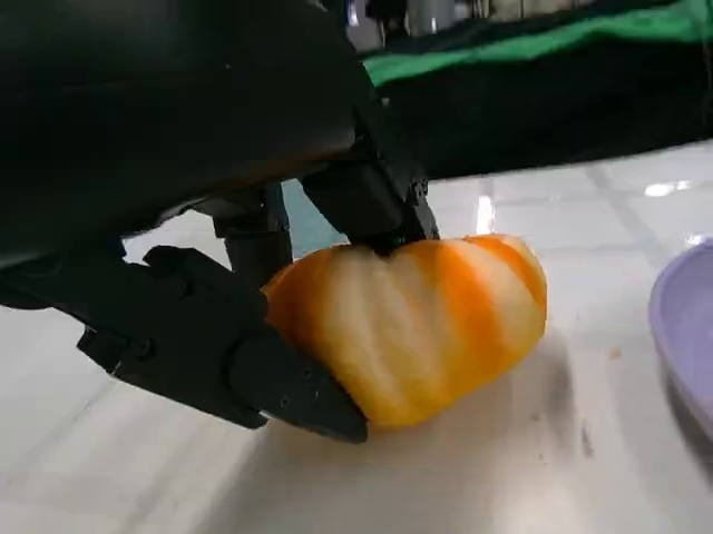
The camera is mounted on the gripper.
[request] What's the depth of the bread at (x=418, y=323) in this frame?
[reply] approx. 13 cm
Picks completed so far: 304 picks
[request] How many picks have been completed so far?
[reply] So far, 304 picks have been completed.
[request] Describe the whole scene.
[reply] A black mechanical hand grips a rounded, striped object over a pale, shiny tabletop. Part of a light purple dish or bowl is at the right edge. Dark material with a green strip runs across the background.
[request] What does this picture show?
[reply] A black robotic gripper is holding a rounded orange and cream striped object above a white surface.
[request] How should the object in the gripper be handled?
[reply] Gently, without squeezing hard.
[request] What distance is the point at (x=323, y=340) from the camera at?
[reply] approx. 12 cm
